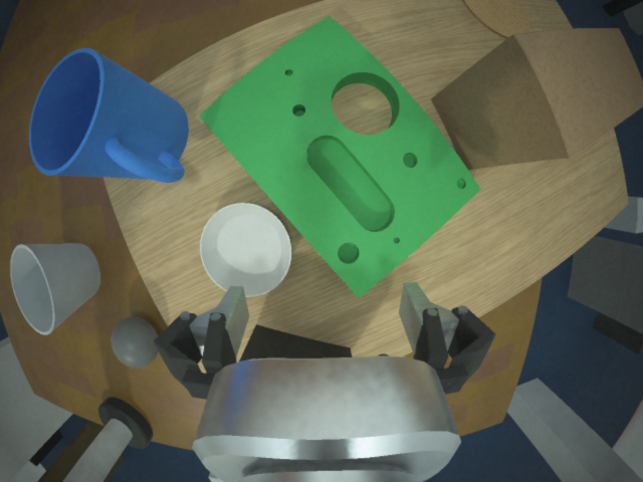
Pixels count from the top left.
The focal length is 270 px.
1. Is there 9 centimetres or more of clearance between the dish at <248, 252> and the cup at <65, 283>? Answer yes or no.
Yes
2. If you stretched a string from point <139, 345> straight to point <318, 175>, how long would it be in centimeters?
About 22 centimetres
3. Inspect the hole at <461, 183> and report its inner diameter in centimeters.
About 1 centimetre
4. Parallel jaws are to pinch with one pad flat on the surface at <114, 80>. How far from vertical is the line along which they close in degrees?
About 90 degrees
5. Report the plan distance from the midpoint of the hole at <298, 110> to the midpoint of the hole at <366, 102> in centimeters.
About 5 centimetres
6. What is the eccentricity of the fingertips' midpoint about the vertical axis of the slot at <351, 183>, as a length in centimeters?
About 7 centimetres
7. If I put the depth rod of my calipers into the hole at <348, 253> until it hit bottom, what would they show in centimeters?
About 1 centimetre
